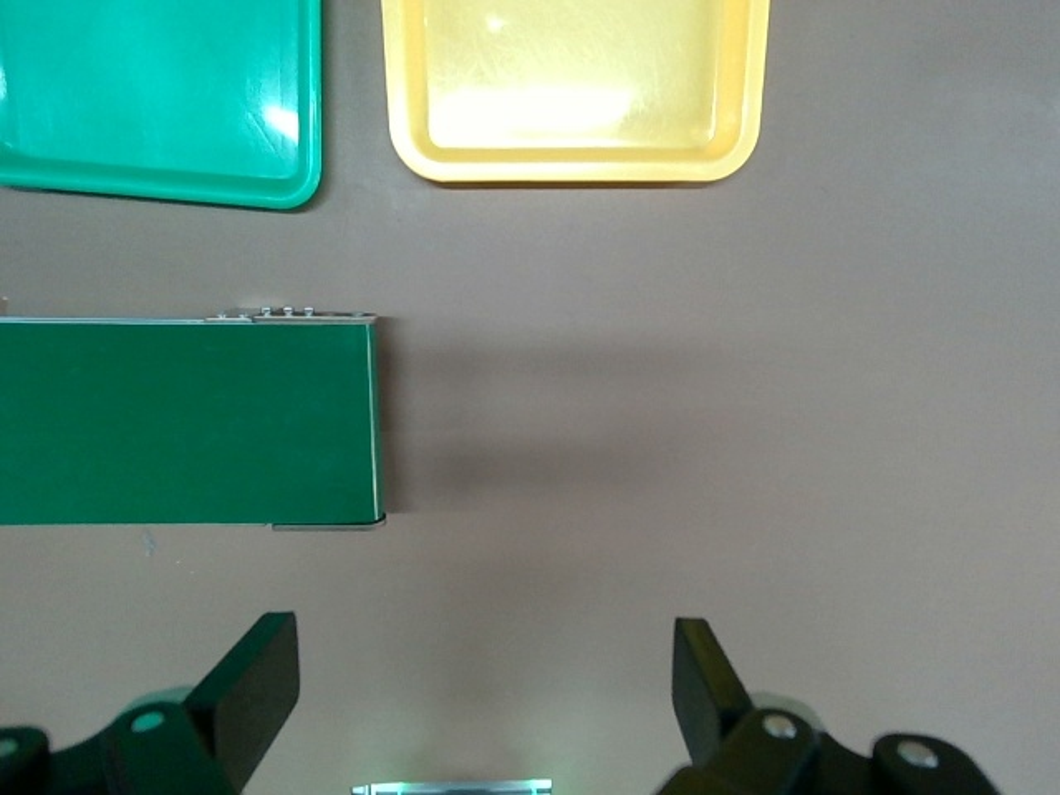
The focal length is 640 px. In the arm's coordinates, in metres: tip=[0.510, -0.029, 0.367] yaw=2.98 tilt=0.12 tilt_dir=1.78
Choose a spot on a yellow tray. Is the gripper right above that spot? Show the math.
Yellow tray: pixel (505, 90)
Spot straight below the gripper: (495, 370)
Gap right in the picture ≈ 0.011 m
Gap up in the picture ≈ 0.210 m
Picture right, in the arm's axes = (cos(yaw), sin(yaw)) = (cos(2.98), sin(2.98)) = (-0.987, 0.161)
Picture up, in the arm's axes = (-sin(yaw), cos(yaw)) = (-0.161, -0.987)
Move = gap right × picture right + gap up × picture up = 0.011 × (-0.987, 0.161) + 0.210 × (-0.161, -0.987) = (-0.045, -0.205) m
Target = tip + move = (0.510, -0.029) + (-0.045, -0.205) = (0.465, -0.234) m
Length of the move = √((-0.045)² + (-0.205)²) = 0.210 m
Lined up (within 0.02 m)? 0.210 ≥ 0.02, so no
